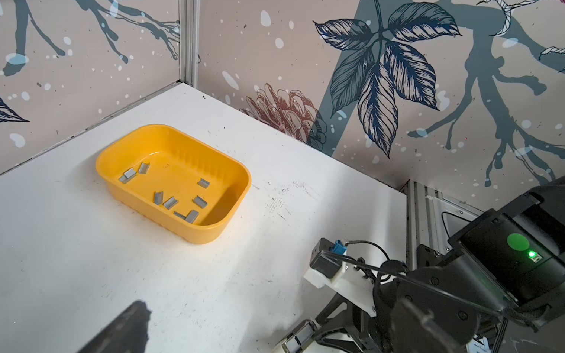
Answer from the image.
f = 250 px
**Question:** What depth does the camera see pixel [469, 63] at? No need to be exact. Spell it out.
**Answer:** fifty-one centimetres

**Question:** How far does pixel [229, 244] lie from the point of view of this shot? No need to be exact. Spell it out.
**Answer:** forty-four centimetres

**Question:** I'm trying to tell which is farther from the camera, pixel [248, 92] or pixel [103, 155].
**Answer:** pixel [248, 92]

